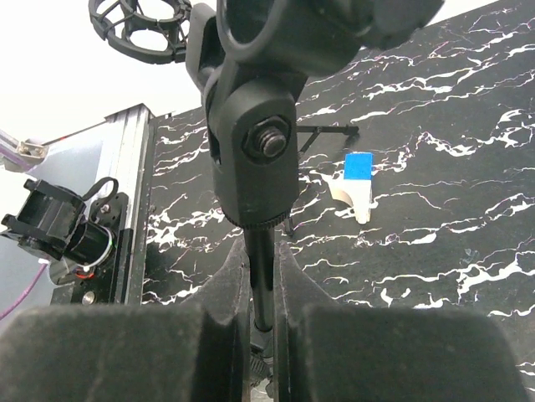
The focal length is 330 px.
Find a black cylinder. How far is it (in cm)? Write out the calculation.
Position in the image: (89, 246)
Edges: (80, 265), (100, 226)
Apparent size = √((100 - 80)² + (265 - 226)²) = 44 px
Actual size ≈ 6.1 cm
Distance = focal length · actual size / apparent size = 330 · 6.1 / 44 = 45.7 cm
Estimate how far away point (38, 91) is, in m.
0.61
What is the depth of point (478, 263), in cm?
33.0
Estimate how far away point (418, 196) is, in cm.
38.6
